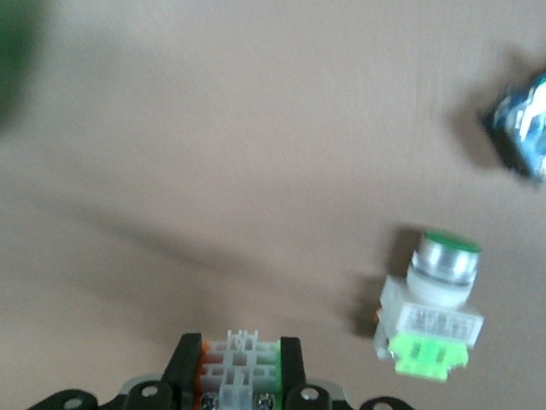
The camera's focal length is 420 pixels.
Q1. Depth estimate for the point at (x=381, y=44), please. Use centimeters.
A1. About 18.1cm from the camera.

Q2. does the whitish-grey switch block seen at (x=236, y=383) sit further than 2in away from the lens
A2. yes

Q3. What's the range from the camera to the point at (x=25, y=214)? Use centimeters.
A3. About 20.0cm from the camera.

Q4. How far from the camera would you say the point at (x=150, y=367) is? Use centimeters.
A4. Looks like 22.2cm.

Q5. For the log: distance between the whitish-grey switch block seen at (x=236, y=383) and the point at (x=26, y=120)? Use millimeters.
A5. Around 147mm, point to point.

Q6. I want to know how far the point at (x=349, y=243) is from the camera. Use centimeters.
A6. Around 20.4cm.

